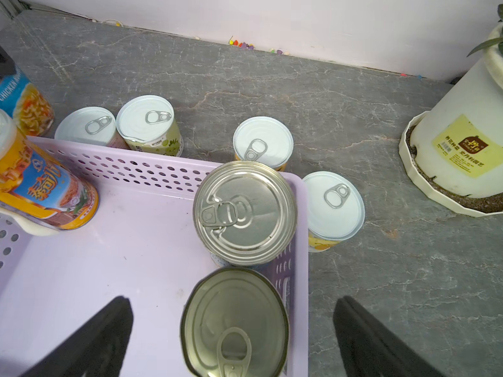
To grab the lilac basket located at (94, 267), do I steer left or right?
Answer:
left
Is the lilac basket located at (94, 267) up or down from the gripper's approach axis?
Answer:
down
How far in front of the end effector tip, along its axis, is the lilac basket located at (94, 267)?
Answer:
approx. 5.1 inches
